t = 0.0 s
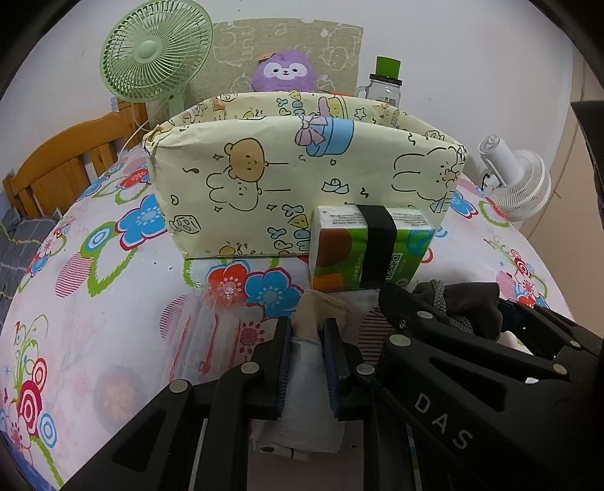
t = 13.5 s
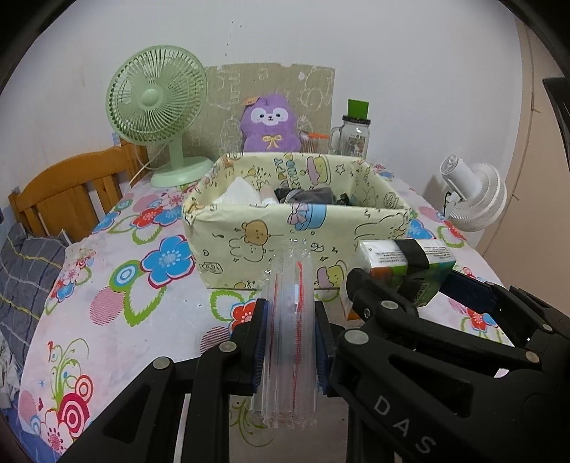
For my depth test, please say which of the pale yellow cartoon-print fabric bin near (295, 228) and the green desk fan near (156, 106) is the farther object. green desk fan
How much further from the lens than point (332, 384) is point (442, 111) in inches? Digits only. 18
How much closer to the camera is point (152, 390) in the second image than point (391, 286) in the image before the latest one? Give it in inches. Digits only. 3
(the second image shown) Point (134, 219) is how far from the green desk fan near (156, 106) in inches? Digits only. 8
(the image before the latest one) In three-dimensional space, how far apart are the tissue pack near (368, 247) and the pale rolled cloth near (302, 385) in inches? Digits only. 3
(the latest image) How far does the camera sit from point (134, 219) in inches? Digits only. 13
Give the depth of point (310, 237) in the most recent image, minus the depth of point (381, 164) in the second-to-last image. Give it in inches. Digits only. 2
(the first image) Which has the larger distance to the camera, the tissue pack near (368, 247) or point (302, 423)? tissue pack near (368, 247)
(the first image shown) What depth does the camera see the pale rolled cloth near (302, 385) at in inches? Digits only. 3
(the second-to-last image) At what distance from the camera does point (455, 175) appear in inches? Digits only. 5
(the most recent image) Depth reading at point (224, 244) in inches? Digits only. 7
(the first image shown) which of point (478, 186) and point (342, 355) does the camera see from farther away point (478, 186)
